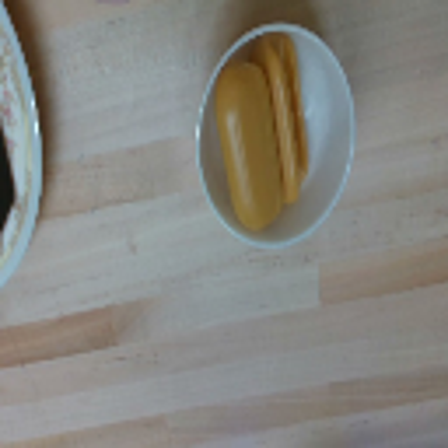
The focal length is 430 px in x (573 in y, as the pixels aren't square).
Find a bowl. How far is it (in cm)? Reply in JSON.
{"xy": [327, 99], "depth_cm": 32.3}
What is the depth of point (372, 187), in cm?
35.9
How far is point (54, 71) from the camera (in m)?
0.33
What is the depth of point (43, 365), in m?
0.43
